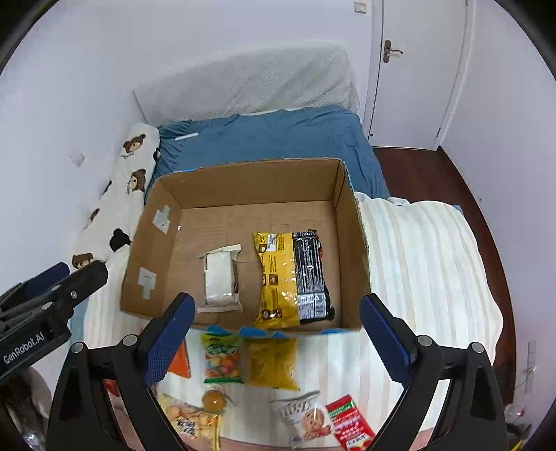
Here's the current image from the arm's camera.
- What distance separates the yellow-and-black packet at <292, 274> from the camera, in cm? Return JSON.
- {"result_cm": 30}
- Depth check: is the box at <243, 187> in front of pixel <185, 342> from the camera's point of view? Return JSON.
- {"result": false}
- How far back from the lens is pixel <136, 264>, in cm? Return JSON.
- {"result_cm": 30}
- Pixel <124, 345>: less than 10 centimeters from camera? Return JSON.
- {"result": true}
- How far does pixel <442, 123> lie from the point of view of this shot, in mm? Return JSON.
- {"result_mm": 1320}
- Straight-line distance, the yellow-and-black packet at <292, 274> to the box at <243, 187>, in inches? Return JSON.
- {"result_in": 7}
